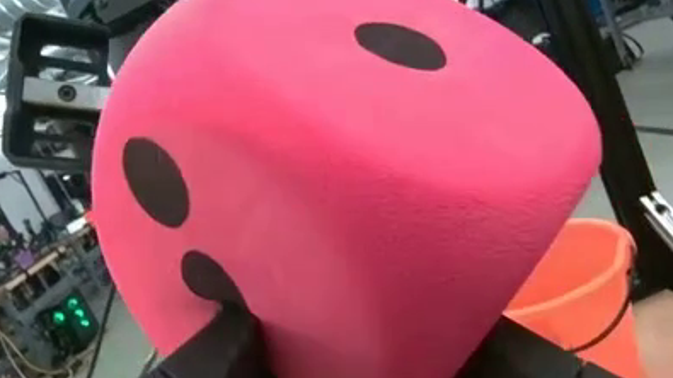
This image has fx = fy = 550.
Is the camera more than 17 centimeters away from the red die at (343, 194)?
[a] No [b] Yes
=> [a]
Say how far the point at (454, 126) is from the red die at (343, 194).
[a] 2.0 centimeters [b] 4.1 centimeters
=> [a]
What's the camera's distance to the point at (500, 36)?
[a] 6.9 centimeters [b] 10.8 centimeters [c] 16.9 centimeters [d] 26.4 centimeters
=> [b]
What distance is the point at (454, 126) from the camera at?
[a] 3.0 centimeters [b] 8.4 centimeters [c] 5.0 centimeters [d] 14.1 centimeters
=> [b]
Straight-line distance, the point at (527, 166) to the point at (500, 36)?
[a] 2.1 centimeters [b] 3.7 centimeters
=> [b]
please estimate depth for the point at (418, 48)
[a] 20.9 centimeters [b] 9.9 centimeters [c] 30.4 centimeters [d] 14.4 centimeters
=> [b]
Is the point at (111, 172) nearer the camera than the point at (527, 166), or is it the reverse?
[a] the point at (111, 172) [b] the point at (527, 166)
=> [b]
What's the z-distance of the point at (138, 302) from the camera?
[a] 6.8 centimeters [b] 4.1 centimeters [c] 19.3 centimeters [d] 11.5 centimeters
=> [d]
